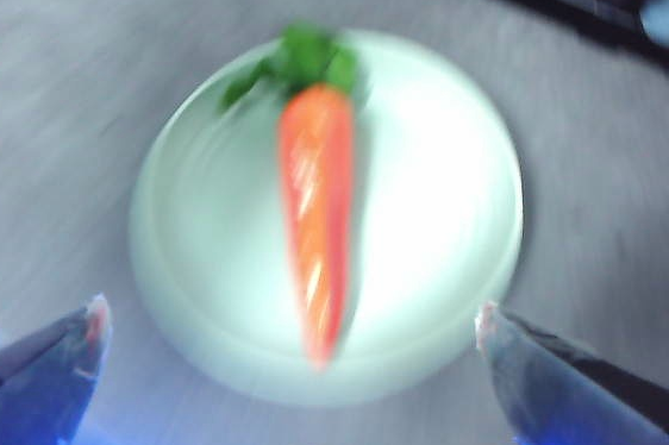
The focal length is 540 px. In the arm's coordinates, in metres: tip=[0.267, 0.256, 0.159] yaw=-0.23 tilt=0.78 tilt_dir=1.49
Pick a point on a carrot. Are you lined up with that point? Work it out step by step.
Carrot: pixel (316, 70)
Going straight down, the gripper lands at: (336, 378)
Error right in the picture ≈ -0.006 m
Error up in the picture ≈ 0.154 m
Picture right, in the arm's axes = (cos(yaw), sin(yaw)) = (cos(-0.23), sin(-0.23)) = (0.974, -0.228)
Picture up, in the arm's axes = (-sin(yaw), cos(yaw)) = (0.228, 0.974)
Move = error right × picture right + error up × picture up = -0.006 × (0.974, -0.228) + 0.154 × (0.228, 0.974) = (0.029, 0.151) m
Goal = tip + move = (0.267, 0.256) + (0.029, 0.151) = (0.296, 0.407) m
Distance to move = √(0.029² + 0.151²) = 0.154 m
Lined up (within 0.02 m)? 0.154 ≥ 0.02, so no
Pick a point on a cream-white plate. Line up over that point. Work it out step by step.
Cream-white plate: pixel (437, 179)
Going straight down, the gripper lands at: (336, 378)
Error right in the picture ≈ 0.056 m
Error up in the picture ≈ 0.102 m
Picture right, in the arm's axes = (cos(yaw), sin(yaw)) = (cos(-0.23), sin(-0.23)) = (0.974, -0.228)
Picture up, in the arm's axes = (-sin(yaw), cos(yaw)) = (0.228, 0.974)
Move = error right × picture right + error up × picture up = 0.056 × (0.974, -0.228) + 0.102 × (0.228, 0.974) = (0.078, 0.087) m
Goal = tip + move = (0.267, 0.256) + (0.078, 0.087) = (0.345, 0.343) m
Distance to move = √(0.078² + 0.087²) = 0.117 m
Lined up already (within 0.02 m)? 0.117 ≥ 0.02, so no
